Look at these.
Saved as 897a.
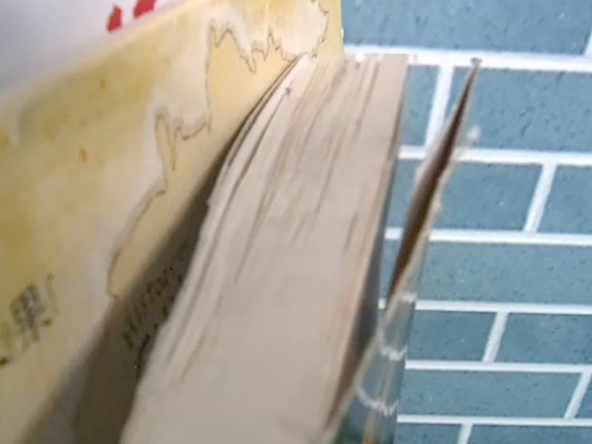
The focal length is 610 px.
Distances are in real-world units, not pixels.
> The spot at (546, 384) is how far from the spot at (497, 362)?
39 mm
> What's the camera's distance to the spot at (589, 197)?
320 mm
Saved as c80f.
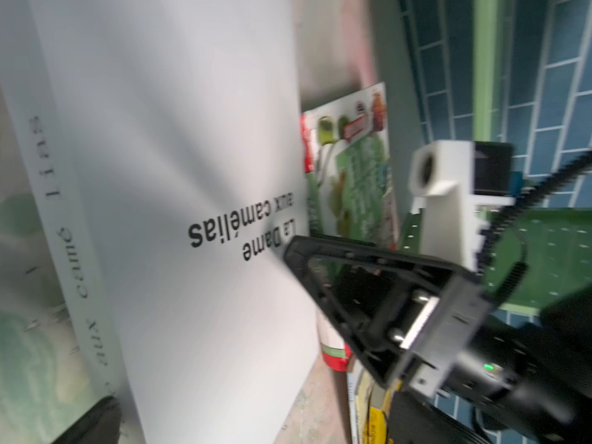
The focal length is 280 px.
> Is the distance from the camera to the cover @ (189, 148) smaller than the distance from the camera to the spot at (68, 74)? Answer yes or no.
no
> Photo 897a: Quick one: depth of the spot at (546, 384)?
378 mm
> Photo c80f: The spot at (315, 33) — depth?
271 mm
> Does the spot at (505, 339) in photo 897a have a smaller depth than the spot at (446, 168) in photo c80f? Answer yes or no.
no
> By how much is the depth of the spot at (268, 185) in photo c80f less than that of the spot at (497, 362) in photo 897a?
208 mm
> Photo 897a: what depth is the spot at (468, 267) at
334 mm
